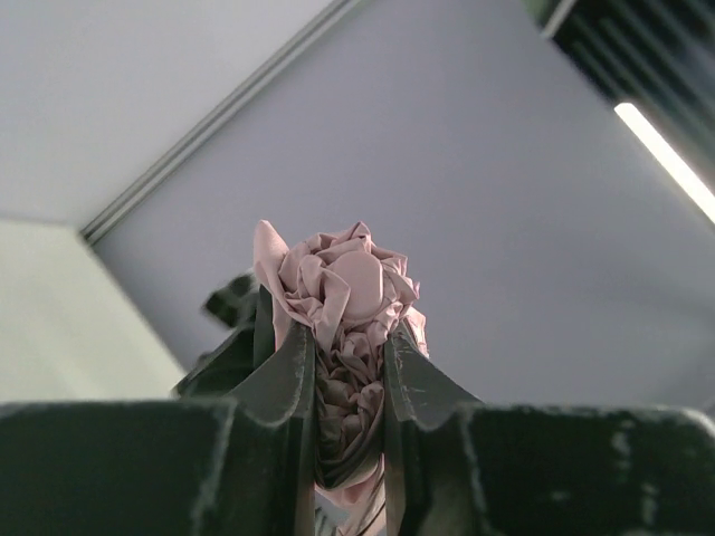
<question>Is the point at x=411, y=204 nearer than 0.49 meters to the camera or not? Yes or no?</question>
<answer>No</answer>
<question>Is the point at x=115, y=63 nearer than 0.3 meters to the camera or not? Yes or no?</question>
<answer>No</answer>
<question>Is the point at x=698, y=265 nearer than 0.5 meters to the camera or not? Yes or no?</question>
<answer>No</answer>
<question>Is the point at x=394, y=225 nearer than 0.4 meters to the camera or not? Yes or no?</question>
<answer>No</answer>
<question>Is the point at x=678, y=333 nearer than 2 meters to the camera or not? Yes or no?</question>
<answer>Yes</answer>
